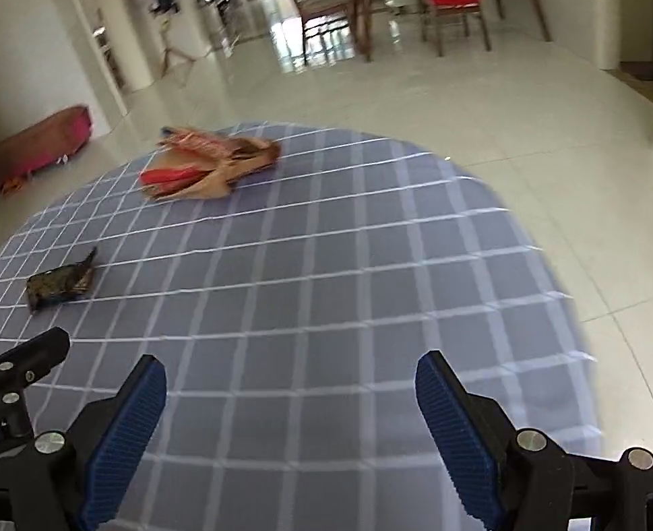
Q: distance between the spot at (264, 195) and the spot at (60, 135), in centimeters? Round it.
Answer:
288 centimeters.
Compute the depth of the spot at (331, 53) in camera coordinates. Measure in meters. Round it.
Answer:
2.91 meters.
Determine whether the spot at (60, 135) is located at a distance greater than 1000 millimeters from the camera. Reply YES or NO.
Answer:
YES.
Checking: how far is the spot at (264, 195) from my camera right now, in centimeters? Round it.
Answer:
31 centimeters.
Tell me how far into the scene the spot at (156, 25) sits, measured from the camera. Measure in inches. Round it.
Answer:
136 inches.
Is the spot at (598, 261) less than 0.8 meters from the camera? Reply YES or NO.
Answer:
NO.
